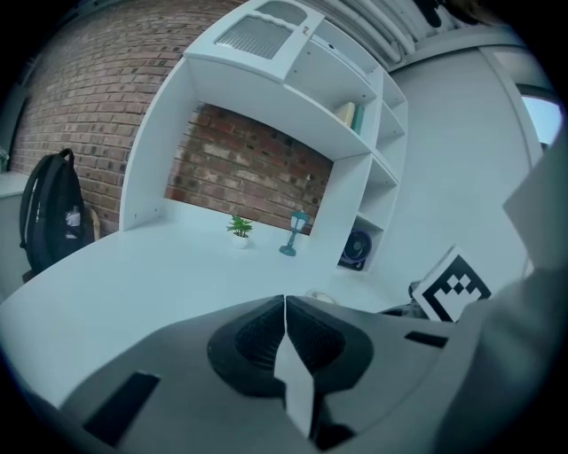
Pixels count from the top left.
3D dist the spot at column 231, row 267 to the spot at column 322, row 228 = 18.0 inches.
the spot at column 321, row 339 distance to camera = 2.6 inches.
camera range gap the spot at column 231, row 267 over the spot at column 225, row 302 = 4.6 inches.
camera-to-spot at column 252, row 314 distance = 2.9 inches.
the spot at column 321, row 339 to the spot at column 363, row 290 straight line = 18.5 inches.
